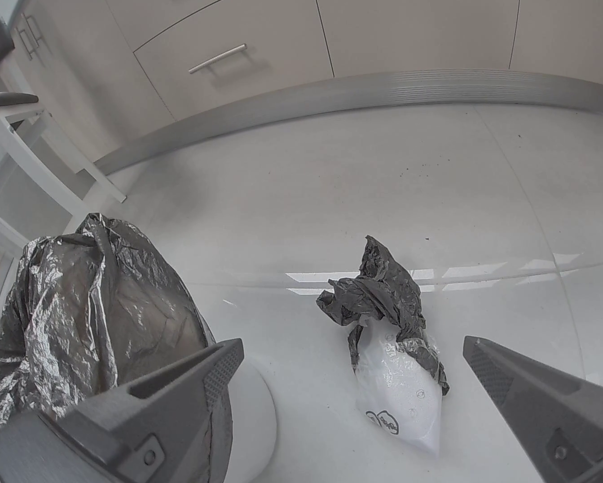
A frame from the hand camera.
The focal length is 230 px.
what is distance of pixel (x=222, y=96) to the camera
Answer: 19.9 in
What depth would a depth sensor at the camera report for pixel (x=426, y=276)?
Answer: 10.7 in
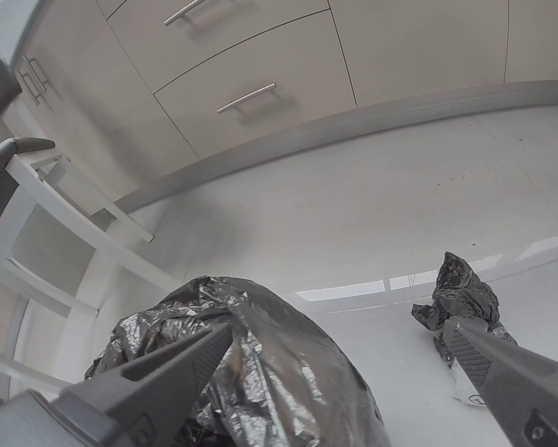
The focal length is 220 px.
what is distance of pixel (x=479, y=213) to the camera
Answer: 11.5 in
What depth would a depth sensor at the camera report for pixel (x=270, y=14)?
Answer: 13.0 in
